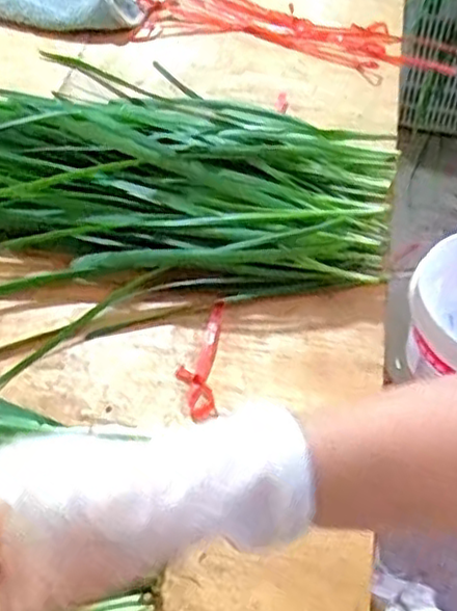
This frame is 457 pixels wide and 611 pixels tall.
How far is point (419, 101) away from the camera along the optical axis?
1.36m

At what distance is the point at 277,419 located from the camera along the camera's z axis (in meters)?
0.30

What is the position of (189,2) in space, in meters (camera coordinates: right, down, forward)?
(-0.042, -0.322, 0.734)

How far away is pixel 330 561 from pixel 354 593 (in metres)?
0.02

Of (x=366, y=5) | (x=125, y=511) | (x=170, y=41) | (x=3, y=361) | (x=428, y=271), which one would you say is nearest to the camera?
(x=125, y=511)

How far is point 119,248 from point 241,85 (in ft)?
0.77

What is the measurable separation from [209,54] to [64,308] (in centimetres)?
32.0

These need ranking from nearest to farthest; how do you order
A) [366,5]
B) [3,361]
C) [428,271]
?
[3,361], [366,5], [428,271]

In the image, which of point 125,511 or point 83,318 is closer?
point 125,511

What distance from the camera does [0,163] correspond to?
20.98 inches

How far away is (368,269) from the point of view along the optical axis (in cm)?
48.6

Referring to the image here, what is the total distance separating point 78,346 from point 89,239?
78mm

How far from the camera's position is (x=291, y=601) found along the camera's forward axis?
0.37m

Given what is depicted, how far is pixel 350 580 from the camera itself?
1.238ft

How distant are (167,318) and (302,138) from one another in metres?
0.17

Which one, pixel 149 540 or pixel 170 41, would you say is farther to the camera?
pixel 170 41

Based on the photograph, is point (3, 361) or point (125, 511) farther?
point (3, 361)

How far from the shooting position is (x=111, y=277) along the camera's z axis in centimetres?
49.6

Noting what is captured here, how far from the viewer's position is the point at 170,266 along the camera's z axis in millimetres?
492

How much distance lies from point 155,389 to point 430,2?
1.00m

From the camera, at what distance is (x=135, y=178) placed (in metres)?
0.50

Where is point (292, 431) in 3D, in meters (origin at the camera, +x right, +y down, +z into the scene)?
(0.026, 0.051, 0.291)

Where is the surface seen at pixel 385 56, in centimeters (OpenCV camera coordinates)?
(15.2, -24.1, 66.7)
